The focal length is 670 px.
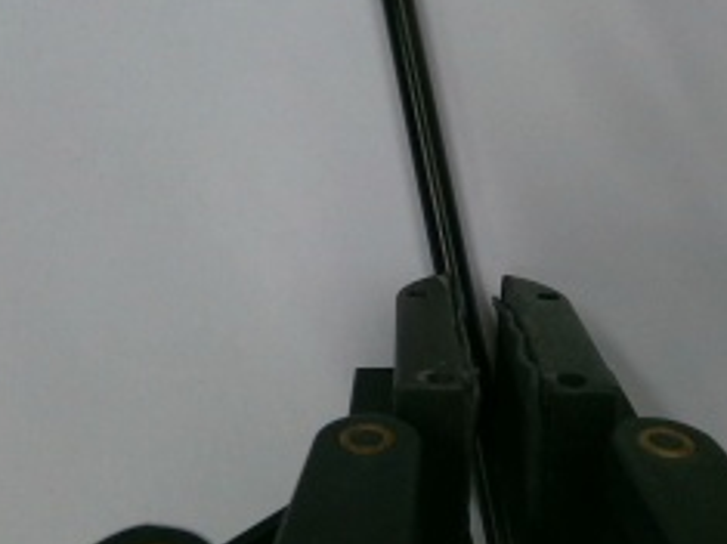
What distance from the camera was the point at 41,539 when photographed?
4.23 inches

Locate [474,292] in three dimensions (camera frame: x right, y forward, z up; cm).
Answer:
(1.6, 9.6, -0.3)

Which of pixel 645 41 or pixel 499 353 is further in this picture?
pixel 645 41

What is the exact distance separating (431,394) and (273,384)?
43mm

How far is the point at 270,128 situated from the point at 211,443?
54 mm

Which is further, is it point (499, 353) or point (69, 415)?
point (69, 415)

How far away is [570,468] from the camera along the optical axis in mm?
70

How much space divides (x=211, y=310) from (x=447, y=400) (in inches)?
2.08

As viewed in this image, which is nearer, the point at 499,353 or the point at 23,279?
the point at 499,353

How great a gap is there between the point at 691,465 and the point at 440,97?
0.248 feet

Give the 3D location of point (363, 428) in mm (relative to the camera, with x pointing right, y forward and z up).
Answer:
(0, 70, -16)

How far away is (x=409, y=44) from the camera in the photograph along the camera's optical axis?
0.117 meters

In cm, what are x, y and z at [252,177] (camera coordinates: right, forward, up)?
(-1.9, 11.6, 1.6)

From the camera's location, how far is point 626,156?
4.41 inches

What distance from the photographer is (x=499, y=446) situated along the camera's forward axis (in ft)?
0.276

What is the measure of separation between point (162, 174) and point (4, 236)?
0.029 metres

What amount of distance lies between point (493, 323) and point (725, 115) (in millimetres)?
60

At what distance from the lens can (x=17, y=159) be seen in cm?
12.1

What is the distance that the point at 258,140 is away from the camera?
0.386 feet

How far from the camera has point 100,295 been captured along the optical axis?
0.114 metres

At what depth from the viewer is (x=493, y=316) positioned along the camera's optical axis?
3.55 inches
